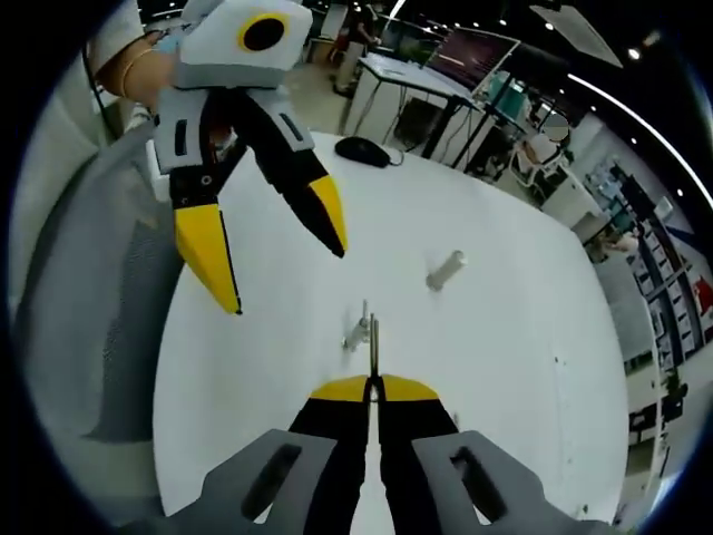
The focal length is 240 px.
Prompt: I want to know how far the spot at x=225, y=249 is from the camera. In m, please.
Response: 0.081 m

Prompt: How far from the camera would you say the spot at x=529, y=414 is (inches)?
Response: 9.4 in

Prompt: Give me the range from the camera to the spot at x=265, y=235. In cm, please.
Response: 27.1 cm

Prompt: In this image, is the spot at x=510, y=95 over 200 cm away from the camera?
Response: no

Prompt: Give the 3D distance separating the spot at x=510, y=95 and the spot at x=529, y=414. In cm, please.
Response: 188.6 cm

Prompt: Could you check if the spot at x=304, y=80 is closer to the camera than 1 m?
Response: no

